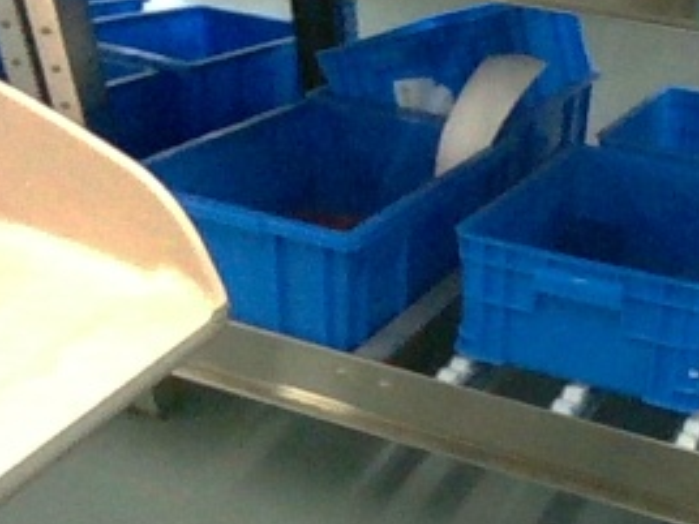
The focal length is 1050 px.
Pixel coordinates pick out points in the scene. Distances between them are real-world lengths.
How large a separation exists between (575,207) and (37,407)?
4.431 ft

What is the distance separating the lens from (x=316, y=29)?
1.988 m

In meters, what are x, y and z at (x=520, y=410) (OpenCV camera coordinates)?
(0.188, 0.164, 1.140)

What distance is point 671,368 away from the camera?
1142 mm

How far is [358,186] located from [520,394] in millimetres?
572

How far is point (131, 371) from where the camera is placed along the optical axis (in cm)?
27.7

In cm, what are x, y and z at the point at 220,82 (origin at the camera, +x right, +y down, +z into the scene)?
(-22.3, -32.1, 200.1)

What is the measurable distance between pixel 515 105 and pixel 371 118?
25.0 cm

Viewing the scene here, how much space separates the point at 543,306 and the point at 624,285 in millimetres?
109

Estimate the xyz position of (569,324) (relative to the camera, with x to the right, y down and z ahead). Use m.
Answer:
(0.252, 0.072, 1.186)

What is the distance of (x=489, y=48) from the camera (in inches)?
64.49

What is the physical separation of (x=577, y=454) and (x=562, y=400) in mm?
97

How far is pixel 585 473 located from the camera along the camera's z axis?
1.128 m

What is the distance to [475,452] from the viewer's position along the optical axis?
3.906 ft

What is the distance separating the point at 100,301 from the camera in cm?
29.9

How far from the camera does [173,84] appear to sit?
191.3 cm

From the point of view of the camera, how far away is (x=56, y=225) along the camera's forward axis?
31.2cm

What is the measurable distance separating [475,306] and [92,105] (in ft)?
1.998
